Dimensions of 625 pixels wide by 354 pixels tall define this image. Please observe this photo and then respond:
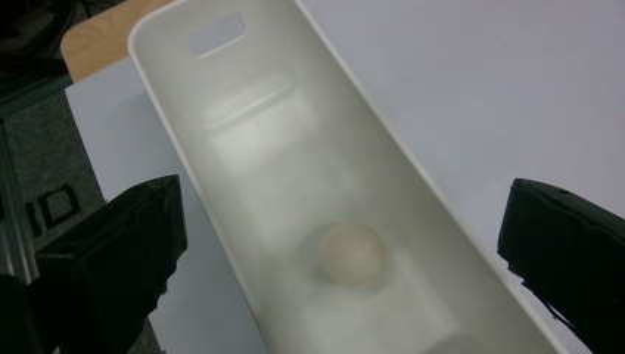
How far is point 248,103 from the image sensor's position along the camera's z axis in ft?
0.876

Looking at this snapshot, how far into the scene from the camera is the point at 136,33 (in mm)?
182

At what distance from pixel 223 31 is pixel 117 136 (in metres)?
0.132

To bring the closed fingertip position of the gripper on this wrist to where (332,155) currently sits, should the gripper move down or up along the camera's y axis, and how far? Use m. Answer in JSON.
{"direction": "up", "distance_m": 0.023}

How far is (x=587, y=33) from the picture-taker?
266 millimetres

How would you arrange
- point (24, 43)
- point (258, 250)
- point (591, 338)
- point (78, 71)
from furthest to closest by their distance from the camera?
point (24, 43) → point (78, 71) → point (258, 250) → point (591, 338)

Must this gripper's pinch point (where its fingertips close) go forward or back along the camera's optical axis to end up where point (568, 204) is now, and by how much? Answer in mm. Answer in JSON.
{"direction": "back", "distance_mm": 45}

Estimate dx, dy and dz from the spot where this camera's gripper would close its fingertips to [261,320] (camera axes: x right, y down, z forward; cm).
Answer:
(-3.1, 5.3, 2.0)

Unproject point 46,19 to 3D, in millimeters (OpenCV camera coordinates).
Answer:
(-978, -579, 1172)

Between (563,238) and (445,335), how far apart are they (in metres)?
0.162

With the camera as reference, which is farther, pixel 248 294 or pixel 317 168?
pixel 317 168

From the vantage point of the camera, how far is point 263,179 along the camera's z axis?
246mm

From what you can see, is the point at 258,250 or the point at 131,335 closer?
the point at 131,335

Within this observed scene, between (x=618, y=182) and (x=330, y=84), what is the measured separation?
0.217m

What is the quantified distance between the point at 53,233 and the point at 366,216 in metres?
1.092

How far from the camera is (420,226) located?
0.181m

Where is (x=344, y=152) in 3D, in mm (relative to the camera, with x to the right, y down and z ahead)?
(25, -18, 244)

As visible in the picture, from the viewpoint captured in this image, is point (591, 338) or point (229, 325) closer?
point (591, 338)

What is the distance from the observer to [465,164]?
0.237 m

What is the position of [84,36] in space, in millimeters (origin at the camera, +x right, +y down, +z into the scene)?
(-242, -150, 338)

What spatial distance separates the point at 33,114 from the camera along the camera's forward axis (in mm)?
1086

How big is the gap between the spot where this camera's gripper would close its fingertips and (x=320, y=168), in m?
0.133

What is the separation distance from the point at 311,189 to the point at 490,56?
0.187 meters

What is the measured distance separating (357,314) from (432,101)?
172 mm

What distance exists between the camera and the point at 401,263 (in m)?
0.217

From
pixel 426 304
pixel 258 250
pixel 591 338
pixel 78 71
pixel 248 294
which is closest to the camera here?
pixel 591 338

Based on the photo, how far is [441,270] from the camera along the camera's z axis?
18.8 cm
